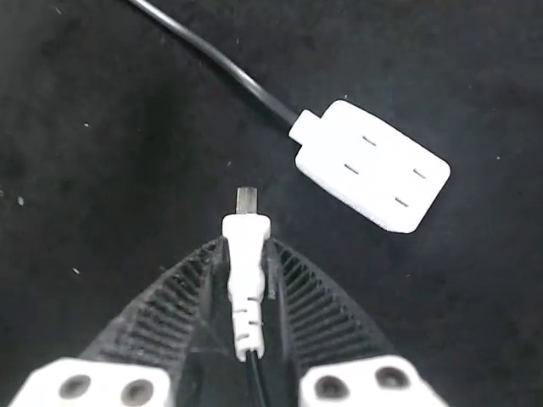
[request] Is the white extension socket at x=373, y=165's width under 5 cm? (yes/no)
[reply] yes
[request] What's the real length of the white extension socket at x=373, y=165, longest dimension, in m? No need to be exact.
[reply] ~0.06 m
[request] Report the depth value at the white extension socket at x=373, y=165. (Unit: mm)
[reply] ~135 mm
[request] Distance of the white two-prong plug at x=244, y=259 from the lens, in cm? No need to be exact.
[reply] ~12 cm
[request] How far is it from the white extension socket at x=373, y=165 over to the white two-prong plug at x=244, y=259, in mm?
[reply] ~55 mm
